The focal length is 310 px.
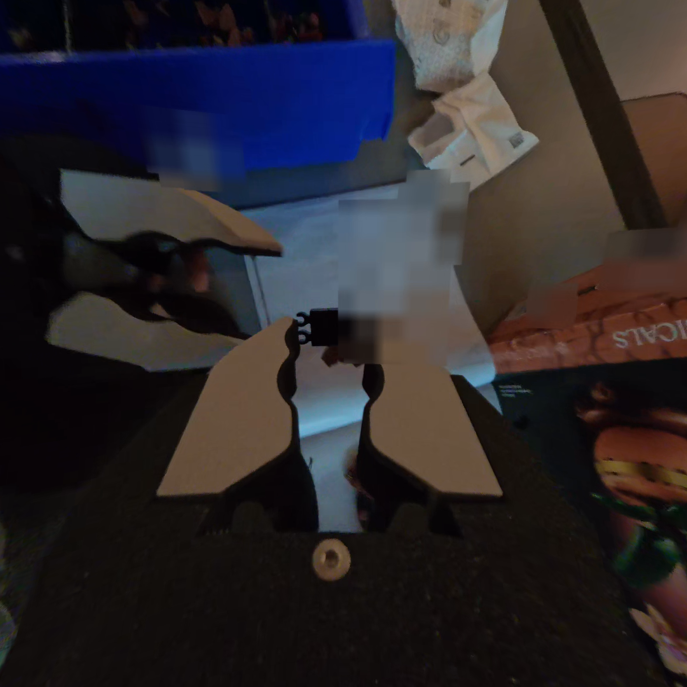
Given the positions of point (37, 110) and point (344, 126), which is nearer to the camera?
point (37, 110)

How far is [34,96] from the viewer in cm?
16.7

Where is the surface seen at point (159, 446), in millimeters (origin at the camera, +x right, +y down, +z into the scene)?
(-42, 24, 70)

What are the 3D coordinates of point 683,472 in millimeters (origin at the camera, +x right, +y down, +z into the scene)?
(152, 58, 145)

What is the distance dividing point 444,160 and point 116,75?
24.6cm

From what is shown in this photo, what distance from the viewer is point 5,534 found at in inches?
8.15

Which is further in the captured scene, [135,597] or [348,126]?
[348,126]

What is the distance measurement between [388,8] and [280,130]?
0.726 ft

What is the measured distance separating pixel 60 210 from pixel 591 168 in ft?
1.404

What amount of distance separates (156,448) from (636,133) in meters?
0.495

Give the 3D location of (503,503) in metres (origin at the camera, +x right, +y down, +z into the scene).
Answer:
(0.031, 0.031, 0.062)

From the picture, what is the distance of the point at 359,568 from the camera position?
4.8 cm

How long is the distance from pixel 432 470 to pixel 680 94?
532 mm

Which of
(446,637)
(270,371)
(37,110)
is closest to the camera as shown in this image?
(446,637)

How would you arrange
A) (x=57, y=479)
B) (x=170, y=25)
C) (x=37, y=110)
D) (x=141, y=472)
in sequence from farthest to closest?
(x=170, y=25), (x=57, y=479), (x=37, y=110), (x=141, y=472)

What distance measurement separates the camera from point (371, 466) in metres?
0.072

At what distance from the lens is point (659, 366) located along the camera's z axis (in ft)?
0.478

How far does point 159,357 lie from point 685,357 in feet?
0.744

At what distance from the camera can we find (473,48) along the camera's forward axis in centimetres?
28.8

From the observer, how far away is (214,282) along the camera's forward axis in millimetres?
253

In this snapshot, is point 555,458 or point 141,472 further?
point 555,458

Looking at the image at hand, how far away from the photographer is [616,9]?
0.355 metres

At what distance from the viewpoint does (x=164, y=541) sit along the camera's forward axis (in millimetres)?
54
